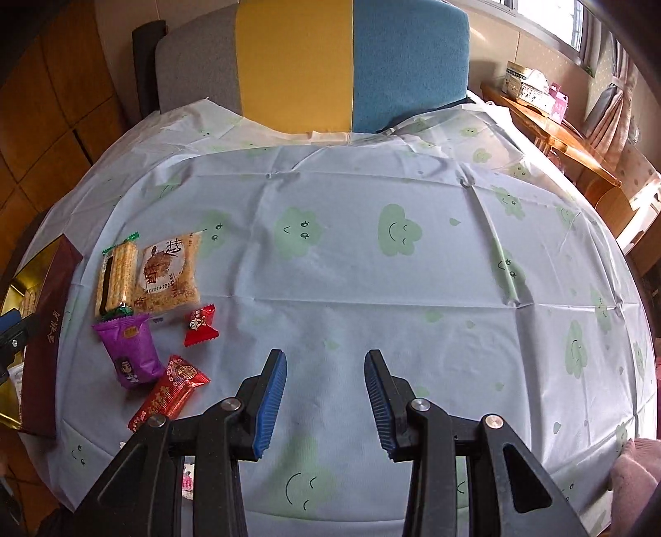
**Question:** how far away is pixel column 297, row 489 from the camera in this shot
(Unit: metres)
**Answer:** 0.129

**Question:** In this picture, how far from the camera is pixel column 438, row 264, in metres?
**Answer:** 0.217

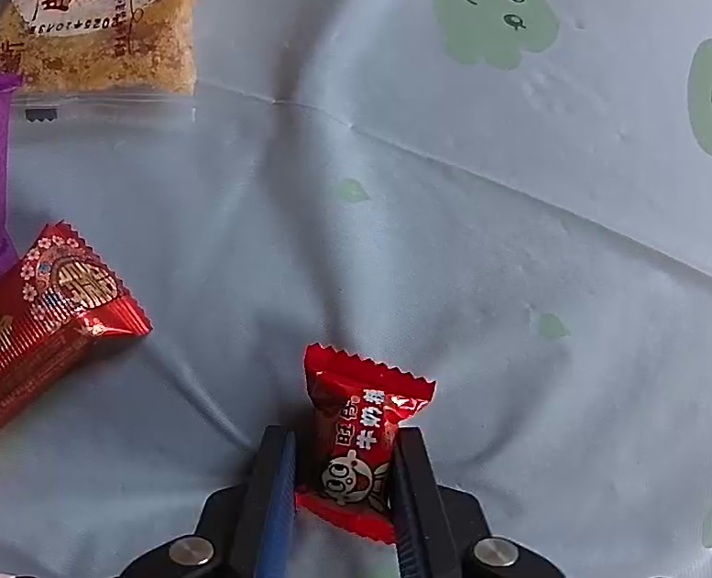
**Question:** how far away is pixel column 536, row 159 from the camera in this shot
(Unit: metres)
**Answer:** 0.154

**Question:** In this picture, how far from the camera is pixel column 610, row 111, in metres?
**Answer:** 0.164

